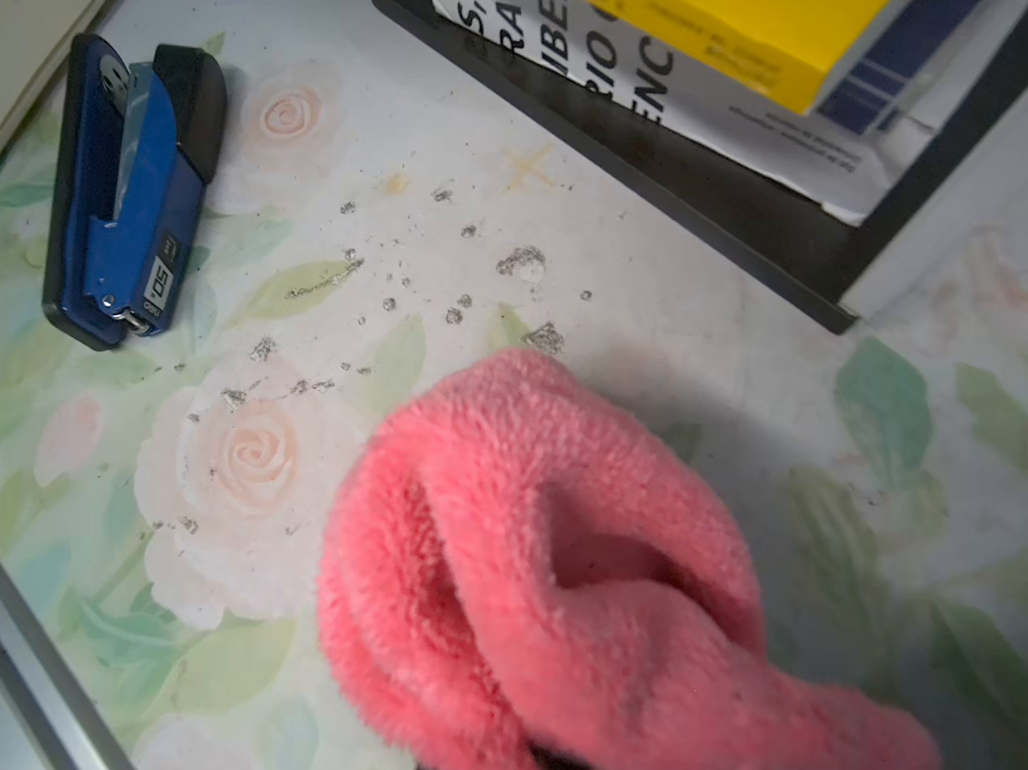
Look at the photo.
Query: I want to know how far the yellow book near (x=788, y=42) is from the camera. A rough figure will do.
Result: Around 10cm.
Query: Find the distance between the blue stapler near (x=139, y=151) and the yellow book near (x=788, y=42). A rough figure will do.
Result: My estimate is 26cm.
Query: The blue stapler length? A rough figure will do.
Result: About 13cm.
